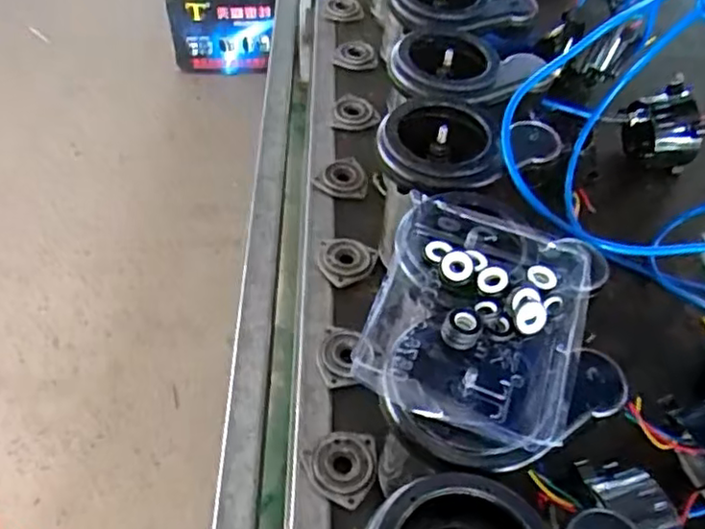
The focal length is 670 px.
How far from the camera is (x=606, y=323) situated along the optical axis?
726 mm

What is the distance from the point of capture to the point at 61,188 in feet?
6.102

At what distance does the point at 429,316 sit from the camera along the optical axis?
1.635 feet

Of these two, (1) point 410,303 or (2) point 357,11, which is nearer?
(1) point 410,303

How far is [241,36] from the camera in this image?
7.254 ft

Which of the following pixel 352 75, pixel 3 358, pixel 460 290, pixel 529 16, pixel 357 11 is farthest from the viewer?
pixel 3 358

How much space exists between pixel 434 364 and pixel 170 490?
1105 mm

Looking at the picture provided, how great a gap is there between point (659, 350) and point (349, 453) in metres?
0.360

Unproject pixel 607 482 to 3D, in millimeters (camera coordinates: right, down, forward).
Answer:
(204, 175, 541)

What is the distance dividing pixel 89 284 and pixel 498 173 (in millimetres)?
1326

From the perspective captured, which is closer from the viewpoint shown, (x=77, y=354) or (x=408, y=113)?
(x=408, y=113)

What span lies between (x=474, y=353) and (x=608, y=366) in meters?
0.097

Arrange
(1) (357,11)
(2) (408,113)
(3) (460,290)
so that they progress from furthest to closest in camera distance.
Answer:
(1) (357,11) > (2) (408,113) > (3) (460,290)

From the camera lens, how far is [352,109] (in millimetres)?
928

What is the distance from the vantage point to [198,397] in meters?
1.535

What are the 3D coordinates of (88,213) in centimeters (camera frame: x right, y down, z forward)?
(-71.1, -13.7, 180.1)

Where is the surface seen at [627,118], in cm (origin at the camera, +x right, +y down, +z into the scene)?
(34.9, -18.5, 85.3)

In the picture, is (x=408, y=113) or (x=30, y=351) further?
(x=30, y=351)

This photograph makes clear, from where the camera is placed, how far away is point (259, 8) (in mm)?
2132

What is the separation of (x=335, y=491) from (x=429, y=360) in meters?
0.187

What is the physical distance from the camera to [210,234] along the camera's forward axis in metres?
1.816

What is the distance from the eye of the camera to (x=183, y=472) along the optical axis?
1410mm

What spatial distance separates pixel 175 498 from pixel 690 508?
3.564 feet
